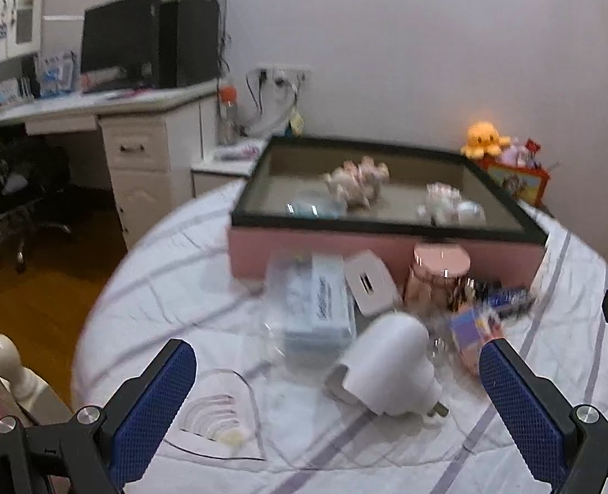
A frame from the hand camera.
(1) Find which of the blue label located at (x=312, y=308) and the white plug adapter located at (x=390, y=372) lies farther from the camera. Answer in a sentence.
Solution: In terms of distance to the camera, between the blue label located at (x=312, y=308) and the white plug adapter located at (x=390, y=372) the larger belongs to the blue label.
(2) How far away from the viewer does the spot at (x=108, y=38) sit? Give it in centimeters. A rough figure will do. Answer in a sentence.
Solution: The distance from the camera to the spot at (x=108, y=38) is 122 centimeters.
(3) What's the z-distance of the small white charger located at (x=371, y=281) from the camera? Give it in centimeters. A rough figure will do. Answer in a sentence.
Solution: From the lens, the small white charger located at (x=371, y=281) is about 22 centimeters away.
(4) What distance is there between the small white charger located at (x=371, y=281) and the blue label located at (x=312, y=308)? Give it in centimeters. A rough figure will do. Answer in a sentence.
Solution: The Euclidean distance from the small white charger located at (x=371, y=281) to the blue label located at (x=312, y=308) measures 4 centimeters.
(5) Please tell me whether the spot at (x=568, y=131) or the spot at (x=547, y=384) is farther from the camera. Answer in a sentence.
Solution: Of the spot at (x=568, y=131) and the spot at (x=547, y=384), the camera is farther from the spot at (x=568, y=131).
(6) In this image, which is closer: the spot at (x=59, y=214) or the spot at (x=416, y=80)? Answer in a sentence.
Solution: In the depth comparison of the spot at (x=59, y=214) and the spot at (x=416, y=80), the closer one is the spot at (x=416, y=80).
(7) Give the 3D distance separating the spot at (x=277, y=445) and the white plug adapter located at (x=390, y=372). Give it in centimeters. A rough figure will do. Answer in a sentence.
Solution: distance from the spot at (x=277, y=445) to the white plug adapter located at (x=390, y=372) is roughly 7 centimeters
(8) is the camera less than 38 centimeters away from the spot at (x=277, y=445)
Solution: Yes
